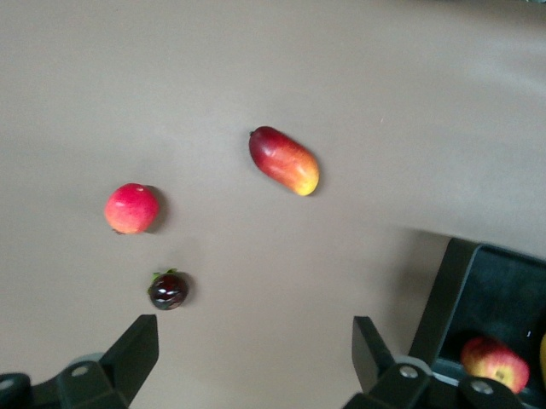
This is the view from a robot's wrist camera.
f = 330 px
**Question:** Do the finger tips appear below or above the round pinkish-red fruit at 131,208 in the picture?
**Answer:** In the picture, the finger tips are below the round pinkish-red fruit at 131,208.

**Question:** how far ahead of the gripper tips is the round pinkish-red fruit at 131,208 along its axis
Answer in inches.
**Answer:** Looks like 13.1in.

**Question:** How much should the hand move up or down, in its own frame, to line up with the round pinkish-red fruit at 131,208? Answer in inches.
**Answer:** Go 1.3in up.

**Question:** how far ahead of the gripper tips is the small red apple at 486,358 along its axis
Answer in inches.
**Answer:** Looks like 10.3in.

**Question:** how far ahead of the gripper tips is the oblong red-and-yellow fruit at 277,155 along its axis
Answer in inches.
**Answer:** Looks like 12.1in.

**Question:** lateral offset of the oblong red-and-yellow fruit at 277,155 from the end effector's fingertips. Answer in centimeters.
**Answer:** Best guess: 1.2cm to the right.

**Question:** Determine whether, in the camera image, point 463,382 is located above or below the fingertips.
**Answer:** In the camera image, point 463,382 is below the fingertips.

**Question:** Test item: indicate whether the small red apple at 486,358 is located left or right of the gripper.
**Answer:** Right for the small red apple at 486,358.

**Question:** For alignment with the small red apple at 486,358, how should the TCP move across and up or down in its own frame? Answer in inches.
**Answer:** Shift 11.5in to the right and 6.4in down.

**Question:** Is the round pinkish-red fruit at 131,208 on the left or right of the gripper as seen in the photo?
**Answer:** That's left.

